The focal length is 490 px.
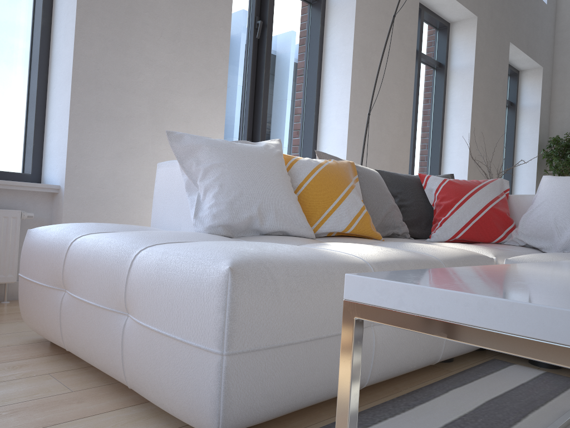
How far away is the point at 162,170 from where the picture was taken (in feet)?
7.06

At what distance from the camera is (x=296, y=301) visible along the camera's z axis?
3.63 ft

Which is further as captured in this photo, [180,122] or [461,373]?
[180,122]

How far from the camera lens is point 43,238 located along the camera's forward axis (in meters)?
1.71

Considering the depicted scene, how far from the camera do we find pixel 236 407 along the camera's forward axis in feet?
3.29

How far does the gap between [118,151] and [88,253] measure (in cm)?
141

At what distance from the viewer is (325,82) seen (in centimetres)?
437

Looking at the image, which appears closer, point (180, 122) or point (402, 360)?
point (402, 360)

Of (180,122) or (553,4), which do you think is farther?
(553,4)

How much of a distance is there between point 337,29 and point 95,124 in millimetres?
2494

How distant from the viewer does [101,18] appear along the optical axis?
2634 millimetres

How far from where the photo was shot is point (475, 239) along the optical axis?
2.60 metres

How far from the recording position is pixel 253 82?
13.0 ft

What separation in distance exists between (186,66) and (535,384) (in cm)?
248

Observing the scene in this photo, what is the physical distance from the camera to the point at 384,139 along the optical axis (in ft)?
15.0

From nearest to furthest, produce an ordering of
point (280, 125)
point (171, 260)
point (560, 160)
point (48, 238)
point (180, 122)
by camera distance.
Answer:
point (171, 260), point (48, 238), point (180, 122), point (280, 125), point (560, 160)

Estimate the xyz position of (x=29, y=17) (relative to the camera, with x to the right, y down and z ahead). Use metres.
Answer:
(-1.46, -1.12, 2.82)

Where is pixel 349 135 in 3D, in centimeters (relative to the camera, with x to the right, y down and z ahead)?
(55, -67, 419)

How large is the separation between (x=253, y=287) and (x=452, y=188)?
1987 mm

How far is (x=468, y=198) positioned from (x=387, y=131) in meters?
2.04

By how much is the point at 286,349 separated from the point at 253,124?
122 inches

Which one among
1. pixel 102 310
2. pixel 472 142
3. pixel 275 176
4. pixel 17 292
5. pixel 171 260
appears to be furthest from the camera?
pixel 472 142

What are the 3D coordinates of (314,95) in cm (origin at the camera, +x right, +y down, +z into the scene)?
(26, -106, 438)
